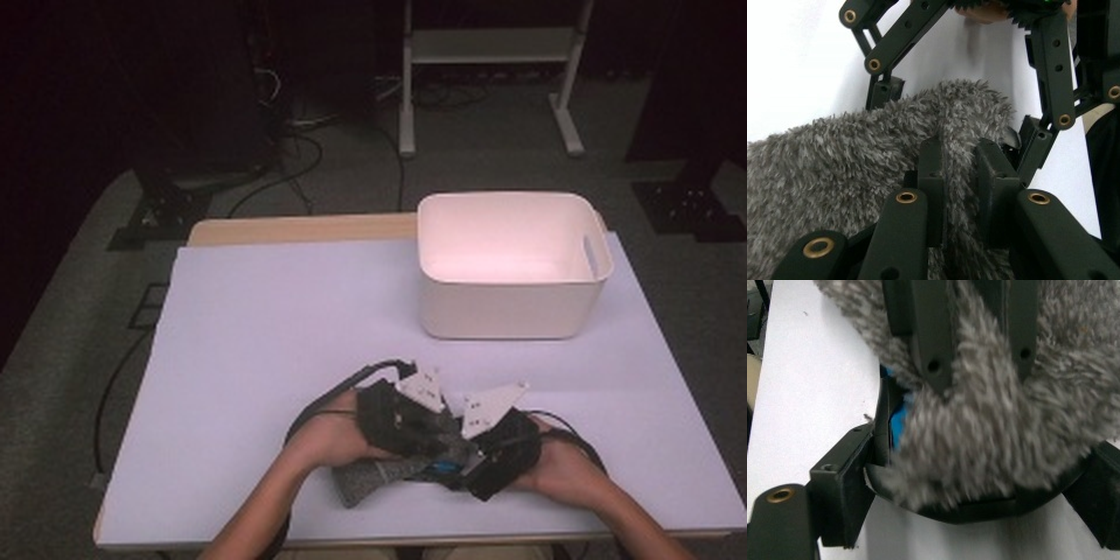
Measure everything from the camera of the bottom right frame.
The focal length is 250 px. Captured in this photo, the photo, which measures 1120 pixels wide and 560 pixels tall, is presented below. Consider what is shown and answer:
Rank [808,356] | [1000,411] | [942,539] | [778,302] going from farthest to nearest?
[778,302]
[808,356]
[942,539]
[1000,411]

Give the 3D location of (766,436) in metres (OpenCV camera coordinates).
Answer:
(-0.076, 0.008, 0.117)

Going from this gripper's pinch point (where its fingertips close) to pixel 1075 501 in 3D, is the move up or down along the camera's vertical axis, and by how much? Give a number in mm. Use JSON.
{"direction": "down", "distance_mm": 19}

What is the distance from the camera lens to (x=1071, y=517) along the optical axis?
0.096 m

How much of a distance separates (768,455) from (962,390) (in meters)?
0.100

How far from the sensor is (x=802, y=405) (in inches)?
4.89

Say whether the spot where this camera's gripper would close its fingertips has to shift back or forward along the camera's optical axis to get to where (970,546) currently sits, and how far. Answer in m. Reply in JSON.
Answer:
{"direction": "back", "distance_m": 0.019}

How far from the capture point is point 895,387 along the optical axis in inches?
3.21

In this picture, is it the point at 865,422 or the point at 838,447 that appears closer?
the point at 838,447

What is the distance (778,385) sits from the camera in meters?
0.130

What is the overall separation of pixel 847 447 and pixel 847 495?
0.014 metres

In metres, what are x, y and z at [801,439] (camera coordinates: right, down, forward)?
(-0.060, 0.009, 0.116)

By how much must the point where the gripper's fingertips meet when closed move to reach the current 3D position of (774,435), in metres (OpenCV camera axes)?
(-0.085, 0.001, 0.006)

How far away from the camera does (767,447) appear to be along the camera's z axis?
4.53 inches

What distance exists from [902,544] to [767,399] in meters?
0.095

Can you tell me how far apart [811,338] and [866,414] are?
63 mm

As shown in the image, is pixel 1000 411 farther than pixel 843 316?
No

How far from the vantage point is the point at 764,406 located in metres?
0.125

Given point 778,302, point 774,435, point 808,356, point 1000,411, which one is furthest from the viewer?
point 778,302

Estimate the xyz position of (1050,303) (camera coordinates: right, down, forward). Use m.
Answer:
(0.040, -0.039, 0.084)

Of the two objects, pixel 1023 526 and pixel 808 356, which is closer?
pixel 1023 526

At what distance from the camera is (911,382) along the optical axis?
0.061 metres

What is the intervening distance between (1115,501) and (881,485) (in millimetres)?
58

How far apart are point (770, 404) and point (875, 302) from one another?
0.311 feet

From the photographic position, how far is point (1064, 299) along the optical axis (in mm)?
86

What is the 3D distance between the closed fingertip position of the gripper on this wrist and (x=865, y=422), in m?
0.045

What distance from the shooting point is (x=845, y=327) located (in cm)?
14.7
